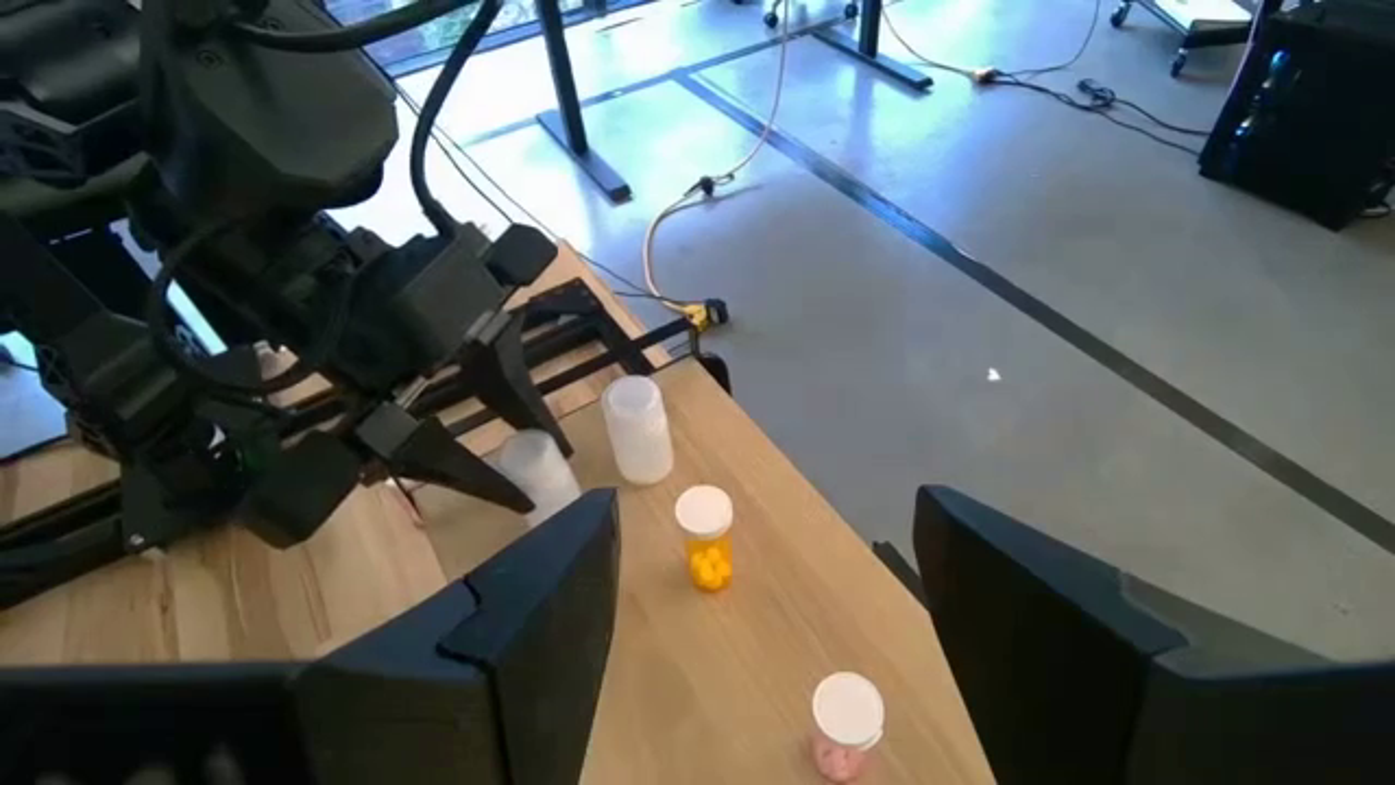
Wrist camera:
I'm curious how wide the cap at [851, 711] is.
26 mm

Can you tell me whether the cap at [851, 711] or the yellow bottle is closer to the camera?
The cap

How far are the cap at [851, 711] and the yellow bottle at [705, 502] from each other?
109 mm

